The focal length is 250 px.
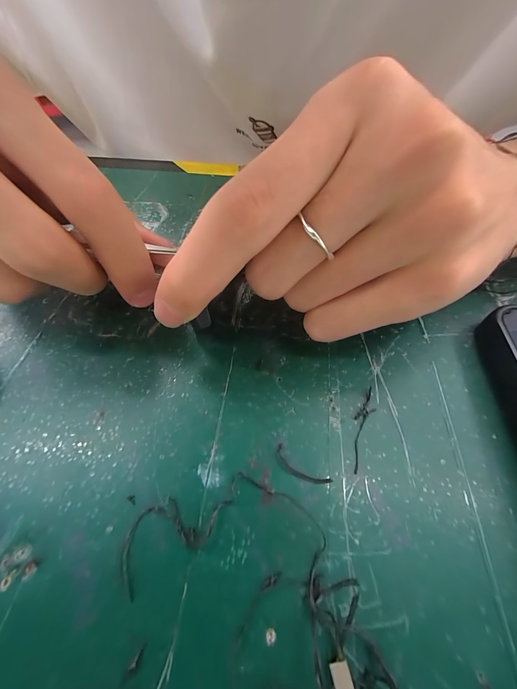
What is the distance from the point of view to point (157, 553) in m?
0.07

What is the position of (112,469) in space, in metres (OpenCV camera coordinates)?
(-0.049, 0.042, 0.084)

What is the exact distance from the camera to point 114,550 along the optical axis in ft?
0.24

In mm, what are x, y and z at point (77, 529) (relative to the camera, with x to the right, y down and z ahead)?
(-54, 55, 75)

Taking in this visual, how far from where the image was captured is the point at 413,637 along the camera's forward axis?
6.3cm

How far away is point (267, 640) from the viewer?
62 millimetres

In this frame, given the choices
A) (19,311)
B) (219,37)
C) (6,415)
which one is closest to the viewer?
(6,415)

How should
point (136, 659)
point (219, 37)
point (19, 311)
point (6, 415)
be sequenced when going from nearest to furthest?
point (136, 659), point (6, 415), point (19, 311), point (219, 37)

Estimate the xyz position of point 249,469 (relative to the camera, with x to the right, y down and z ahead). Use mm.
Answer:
(-3, 42, 84)

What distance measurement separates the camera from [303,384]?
0.329 ft

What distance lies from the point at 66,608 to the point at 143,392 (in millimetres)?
61

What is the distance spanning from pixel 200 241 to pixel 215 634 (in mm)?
101

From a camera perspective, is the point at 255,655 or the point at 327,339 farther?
the point at 327,339

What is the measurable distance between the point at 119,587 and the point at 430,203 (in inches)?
5.11

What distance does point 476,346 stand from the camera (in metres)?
0.11

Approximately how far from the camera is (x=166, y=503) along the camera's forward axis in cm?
7.8

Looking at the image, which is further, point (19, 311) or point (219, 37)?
point (219, 37)

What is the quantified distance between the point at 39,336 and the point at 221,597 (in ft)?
0.40

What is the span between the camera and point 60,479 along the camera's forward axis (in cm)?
8.1

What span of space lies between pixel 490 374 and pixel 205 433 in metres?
0.12

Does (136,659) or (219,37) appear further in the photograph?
(219,37)

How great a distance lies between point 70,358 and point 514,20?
283mm

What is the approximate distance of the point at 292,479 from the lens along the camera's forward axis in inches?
3.21
